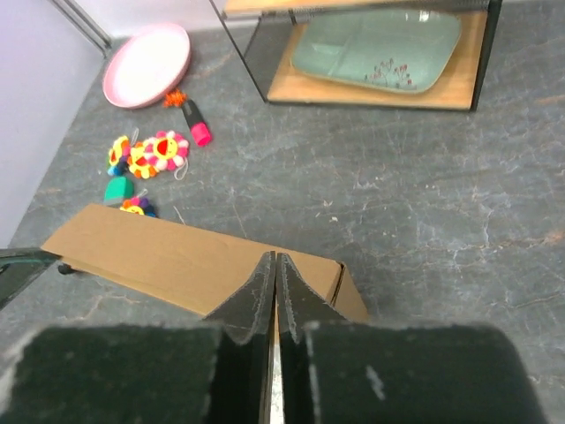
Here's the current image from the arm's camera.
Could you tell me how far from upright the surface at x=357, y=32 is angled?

81 degrees

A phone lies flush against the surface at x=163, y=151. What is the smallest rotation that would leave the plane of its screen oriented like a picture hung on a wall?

65 degrees

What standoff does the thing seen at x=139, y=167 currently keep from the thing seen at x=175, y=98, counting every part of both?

8.5 cm

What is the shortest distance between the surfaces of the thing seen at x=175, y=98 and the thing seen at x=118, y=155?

8.6 cm

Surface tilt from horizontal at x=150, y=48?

12 degrees

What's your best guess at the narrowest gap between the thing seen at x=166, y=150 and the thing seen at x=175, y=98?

6.8 cm

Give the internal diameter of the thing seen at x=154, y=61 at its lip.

18.5 cm

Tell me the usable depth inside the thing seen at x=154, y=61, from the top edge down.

2.2 cm

